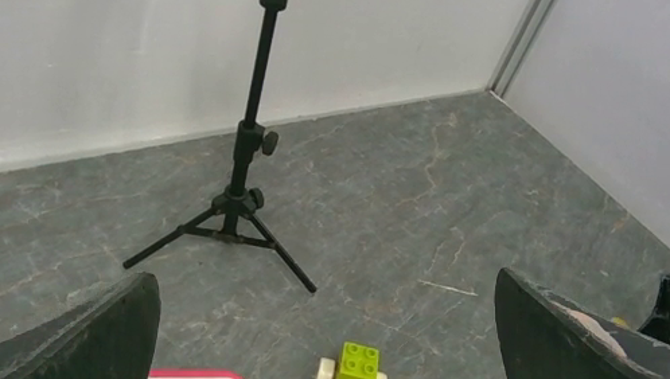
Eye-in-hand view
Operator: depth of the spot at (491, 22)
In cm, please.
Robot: The depth is 91.8 centimetres.
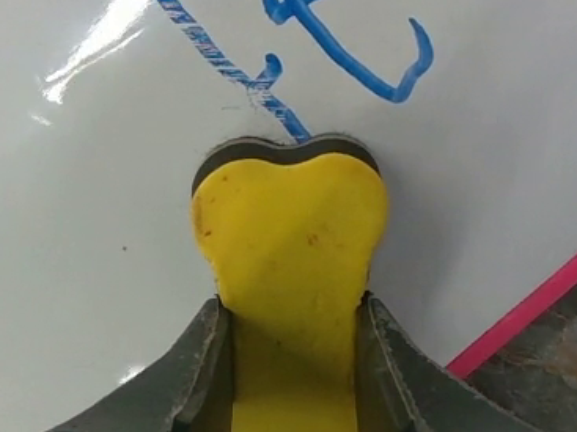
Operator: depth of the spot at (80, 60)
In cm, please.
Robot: The depth is 13.1 centimetres.
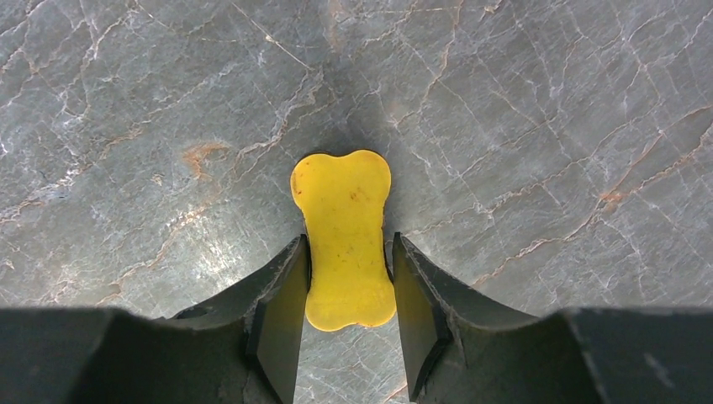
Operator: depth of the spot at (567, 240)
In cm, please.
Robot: The depth is 16.5 centimetres.
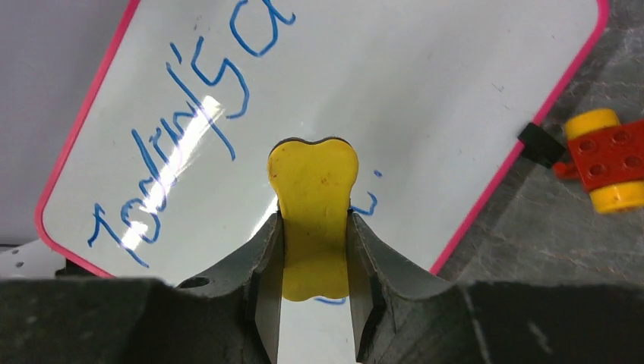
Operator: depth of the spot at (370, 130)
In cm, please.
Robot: The depth is 22.3 centimetres.
